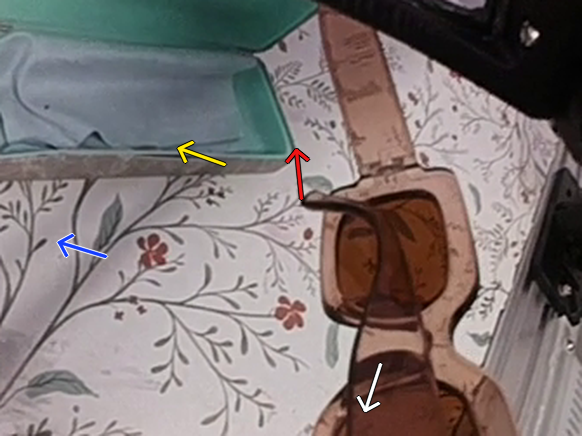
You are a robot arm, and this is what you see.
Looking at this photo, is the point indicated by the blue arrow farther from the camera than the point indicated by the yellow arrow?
No
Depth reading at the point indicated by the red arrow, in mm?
331 millimetres
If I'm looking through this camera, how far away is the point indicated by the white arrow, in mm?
120 millimetres
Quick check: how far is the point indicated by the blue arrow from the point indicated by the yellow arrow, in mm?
77 millimetres
